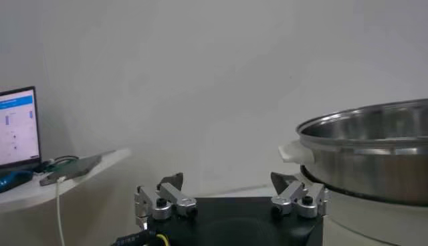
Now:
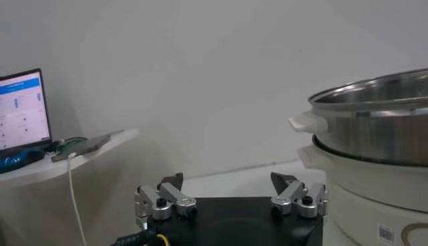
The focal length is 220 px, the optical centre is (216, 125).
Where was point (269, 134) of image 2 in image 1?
[260, 157]
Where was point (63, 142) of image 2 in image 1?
[52, 162]
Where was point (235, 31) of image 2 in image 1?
[228, 56]
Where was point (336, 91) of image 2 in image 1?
[323, 120]
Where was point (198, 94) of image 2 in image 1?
[191, 116]
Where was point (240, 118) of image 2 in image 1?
[232, 140]
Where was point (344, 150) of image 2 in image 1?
[329, 182]
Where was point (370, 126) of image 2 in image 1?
[353, 162]
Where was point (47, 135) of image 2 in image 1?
[36, 153]
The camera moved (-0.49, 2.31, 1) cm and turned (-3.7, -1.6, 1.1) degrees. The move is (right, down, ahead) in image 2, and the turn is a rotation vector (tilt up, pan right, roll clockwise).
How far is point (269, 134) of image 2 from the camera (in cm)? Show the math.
Match in image 1: (260, 157)
Lens distortion: small
With the camera's turn undone = (260, 157) rotated by (3.7, 1.6, -1.1) degrees = (267, 142)
Disparity in y = 142 − 134 = 8 px, too small to triangulate
Estimated depth ≈ 68.9 cm
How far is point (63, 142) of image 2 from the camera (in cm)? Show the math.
Match in image 1: (52, 162)
Lens distortion: small
With the camera's turn undone = (52, 162) rotated by (3.7, 1.6, -1.1) degrees = (63, 150)
Disparity in y = 150 − 142 = 8 px, too small to triangulate
Estimated depth ≈ 60.0 cm
